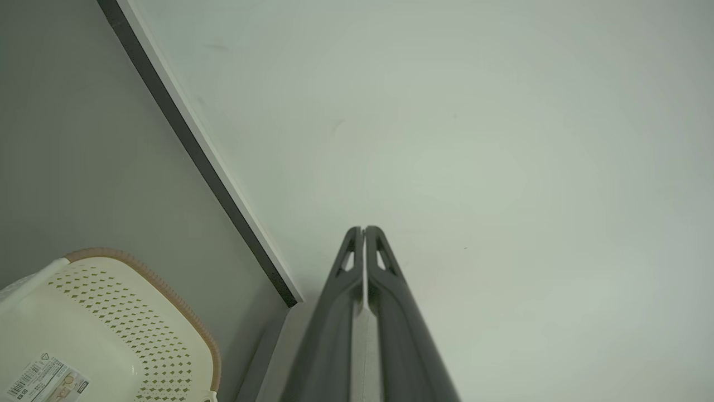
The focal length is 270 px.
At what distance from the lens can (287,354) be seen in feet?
2.01

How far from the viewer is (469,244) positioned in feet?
2.39

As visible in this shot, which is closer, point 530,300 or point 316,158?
point 316,158

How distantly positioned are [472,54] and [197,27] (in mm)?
527

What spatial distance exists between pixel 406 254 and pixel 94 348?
664mm

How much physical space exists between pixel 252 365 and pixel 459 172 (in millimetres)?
677

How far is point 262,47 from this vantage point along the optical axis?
52.0cm

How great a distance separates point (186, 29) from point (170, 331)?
55.4 cm

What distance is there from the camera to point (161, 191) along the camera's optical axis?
56.7cm

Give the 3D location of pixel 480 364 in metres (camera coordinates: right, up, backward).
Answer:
(0.474, -0.581, -1.025)

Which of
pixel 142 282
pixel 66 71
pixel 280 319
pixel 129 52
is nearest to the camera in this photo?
pixel 142 282

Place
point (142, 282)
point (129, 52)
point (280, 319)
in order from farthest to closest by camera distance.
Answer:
point (280, 319)
point (129, 52)
point (142, 282)

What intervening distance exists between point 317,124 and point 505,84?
15.19 inches

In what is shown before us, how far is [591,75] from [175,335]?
85.8 centimetres

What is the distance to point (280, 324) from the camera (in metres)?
0.72

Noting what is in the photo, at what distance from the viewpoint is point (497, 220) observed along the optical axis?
0.68m

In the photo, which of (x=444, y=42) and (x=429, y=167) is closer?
(x=444, y=42)

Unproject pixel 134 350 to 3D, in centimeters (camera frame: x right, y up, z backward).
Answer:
(-36.4, -22.5, -42.7)

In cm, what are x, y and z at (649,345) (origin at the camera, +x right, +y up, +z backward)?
(99.2, -44.9, -86.1)

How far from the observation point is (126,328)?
1.342ft

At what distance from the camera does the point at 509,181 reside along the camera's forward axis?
62.2 centimetres

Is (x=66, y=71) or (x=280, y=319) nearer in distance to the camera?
(x=66, y=71)

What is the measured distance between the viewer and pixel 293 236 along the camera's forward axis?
771mm
